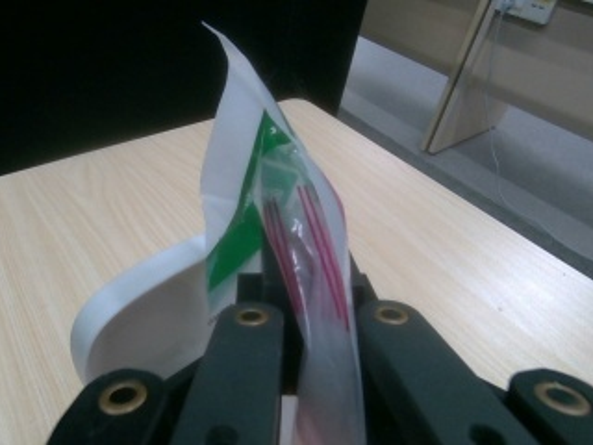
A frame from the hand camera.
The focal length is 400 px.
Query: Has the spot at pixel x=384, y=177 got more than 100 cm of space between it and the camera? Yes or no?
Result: No.
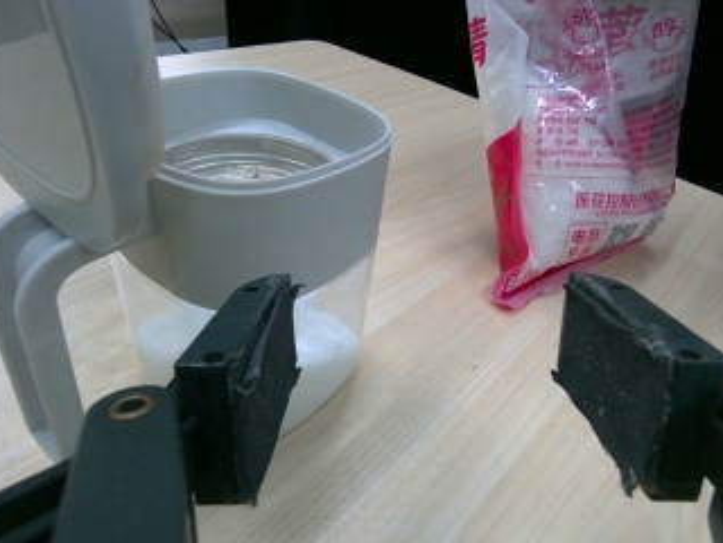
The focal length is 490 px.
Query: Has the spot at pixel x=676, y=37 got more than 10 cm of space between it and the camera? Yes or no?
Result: Yes.
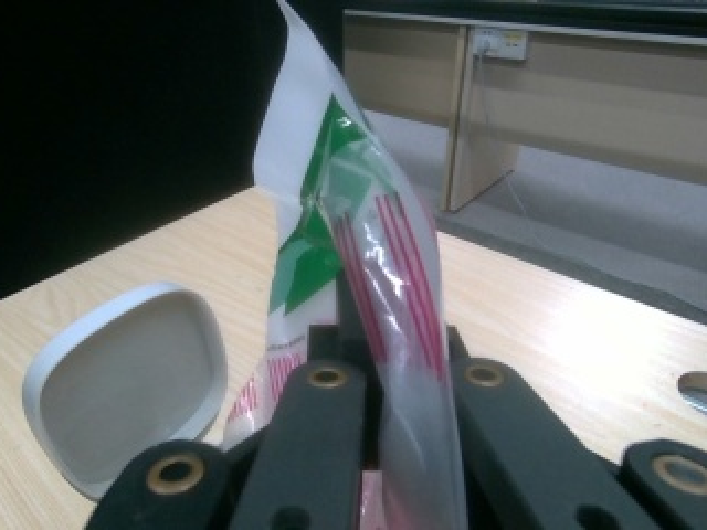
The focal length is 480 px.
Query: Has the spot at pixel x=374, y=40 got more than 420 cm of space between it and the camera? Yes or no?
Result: No.
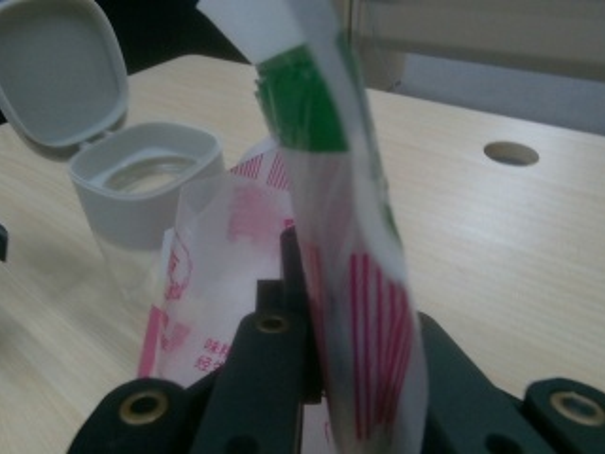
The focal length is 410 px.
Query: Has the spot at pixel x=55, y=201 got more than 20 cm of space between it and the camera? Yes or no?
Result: Yes.
